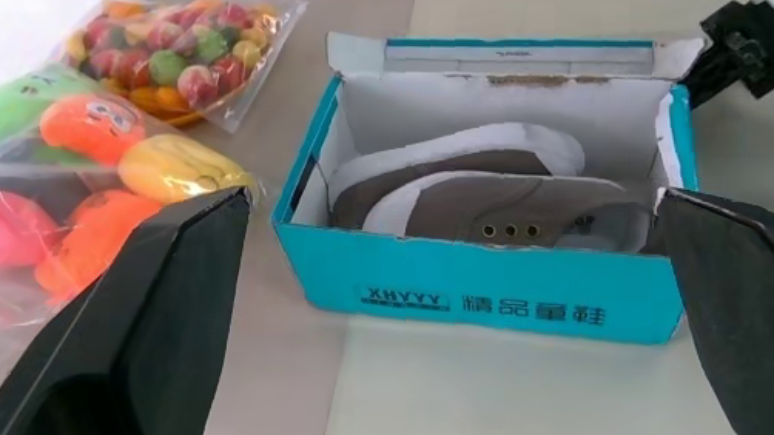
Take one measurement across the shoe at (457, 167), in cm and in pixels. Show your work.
Physical size ≈ 14.6 cm
Opposite edges: (330, 198), (575, 139)
Apparent size = √((575 − 330)² + (198 − 139)²) = 252 px
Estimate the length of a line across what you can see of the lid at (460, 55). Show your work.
Physical size ≈ 22.2 cm
Opposite edges: (327, 53), (694, 59)
Apparent size = √((694 − 327)² + (59 − 53)²) = 367 px
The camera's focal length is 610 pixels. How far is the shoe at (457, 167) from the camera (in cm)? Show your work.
Distance = focal length × physical size / apparent size = 610 × 14.6 / 252 = 35.3 cm
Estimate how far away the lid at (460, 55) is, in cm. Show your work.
Distance = focal length × physical size / apparent size = 610 × 22.2 / 367 = 36.9 cm
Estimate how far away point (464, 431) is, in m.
0.314
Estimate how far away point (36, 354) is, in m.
0.062
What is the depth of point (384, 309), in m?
0.354
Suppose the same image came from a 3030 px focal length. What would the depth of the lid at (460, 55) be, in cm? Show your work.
Distance = focal length × physical size / apparent size = 3030 × 22.2 / 367 = 183.3 cm
